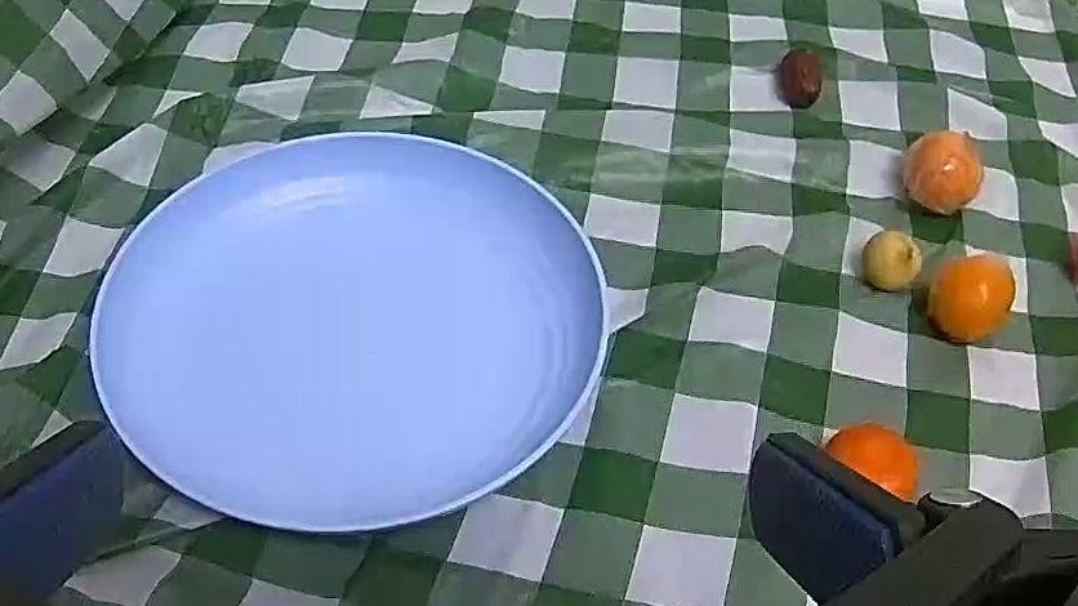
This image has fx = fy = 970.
For the plate, is its width over 100 mm? Return a boolean.
Answer: True
